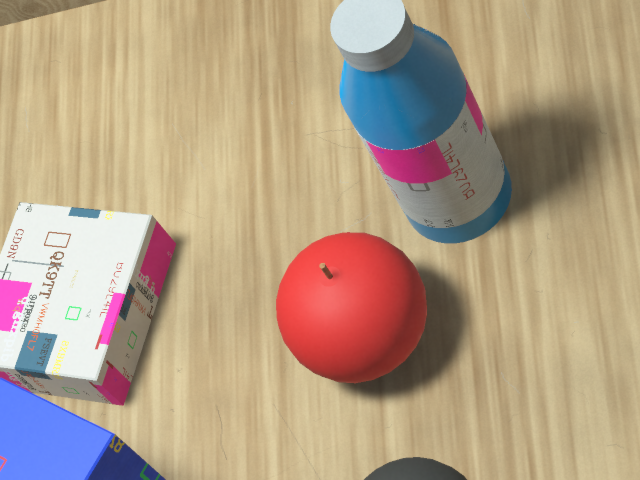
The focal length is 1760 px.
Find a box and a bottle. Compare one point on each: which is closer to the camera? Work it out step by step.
Box: pixel (78, 298), depth ≈ 79.3 cm
Bottle: pixel (419, 121), depth ≈ 69.7 cm
Compare the depths: 69.7 < 79.3
Closer to the camera: bottle
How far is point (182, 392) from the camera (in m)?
0.79
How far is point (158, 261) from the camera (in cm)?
81.2
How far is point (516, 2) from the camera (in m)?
0.83
